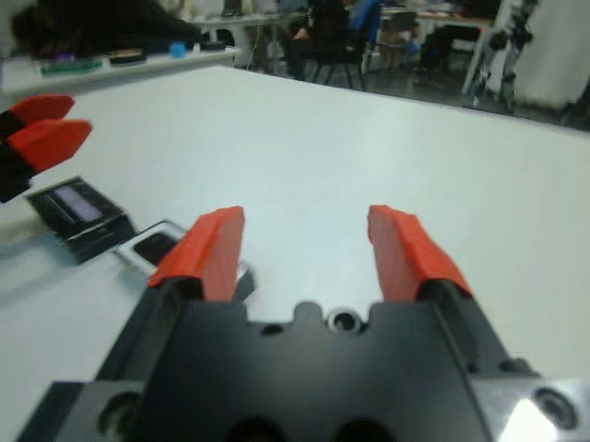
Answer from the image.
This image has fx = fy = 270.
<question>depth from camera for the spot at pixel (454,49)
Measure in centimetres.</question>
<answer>approximately 287.2 centimetres</answer>
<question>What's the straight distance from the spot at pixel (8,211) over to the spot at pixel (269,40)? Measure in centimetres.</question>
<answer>approximately 324.2 centimetres</answer>
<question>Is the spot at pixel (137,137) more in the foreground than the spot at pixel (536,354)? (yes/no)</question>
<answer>no</answer>
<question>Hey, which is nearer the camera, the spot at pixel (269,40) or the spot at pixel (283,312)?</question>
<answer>the spot at pixel (283,312)</answer>
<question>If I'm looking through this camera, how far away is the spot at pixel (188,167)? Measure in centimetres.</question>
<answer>approximately 35.5 centimetres</answer>
